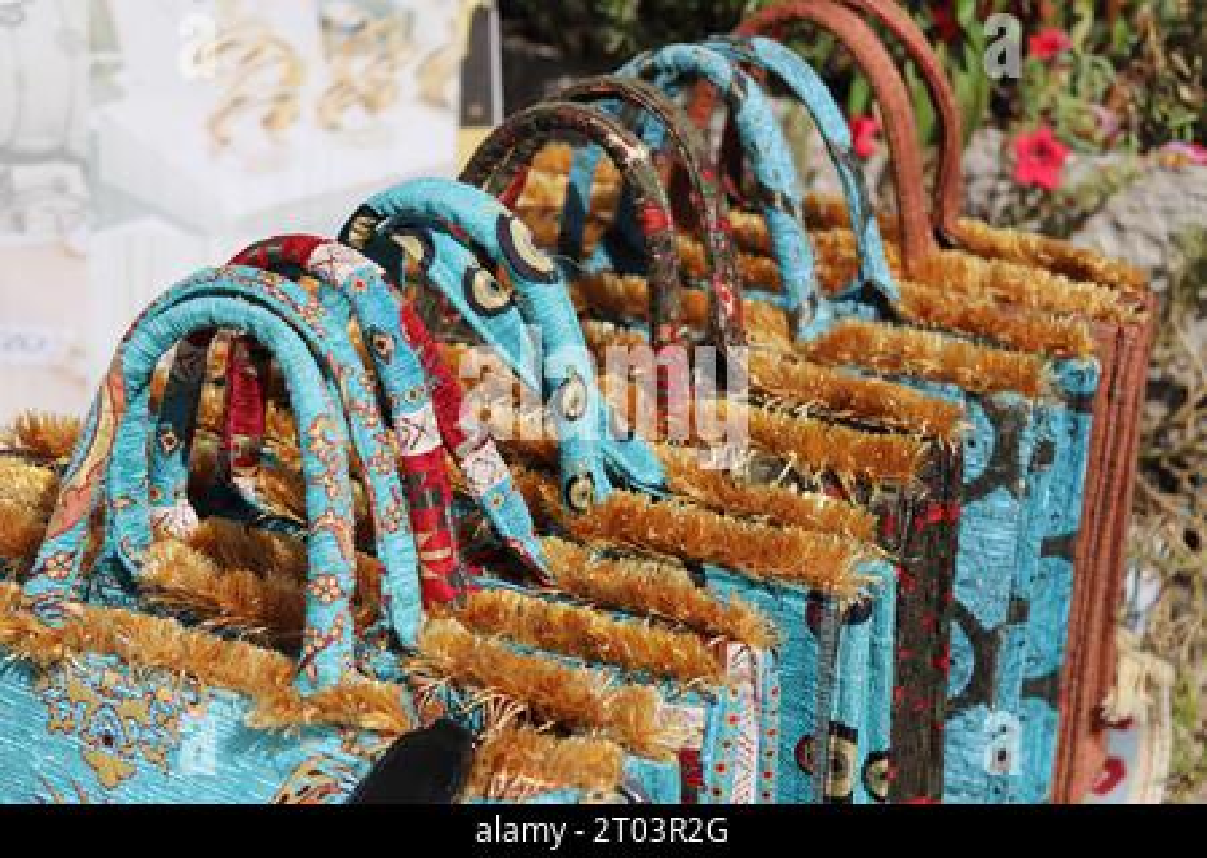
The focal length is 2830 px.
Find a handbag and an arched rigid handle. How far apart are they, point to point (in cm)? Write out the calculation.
Handbag: at (1004, 569), depth ≈ 148.1 cm
Arched rigid handle: at (127, 475), depth ≈ 121.2 cm
Gap across the image ≈ 41.7 cm
Depth gap = 148.1 - 121.2 = 26.9 cm
Straight-line distance = √(gap across the image² + depth gap²) = √(41.7² + 26.9²) = 49.6 cm
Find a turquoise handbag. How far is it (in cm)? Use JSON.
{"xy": [985, 518], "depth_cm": 147.3}
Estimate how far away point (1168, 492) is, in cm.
200.2
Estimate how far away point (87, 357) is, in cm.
167.4
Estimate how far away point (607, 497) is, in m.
1.300
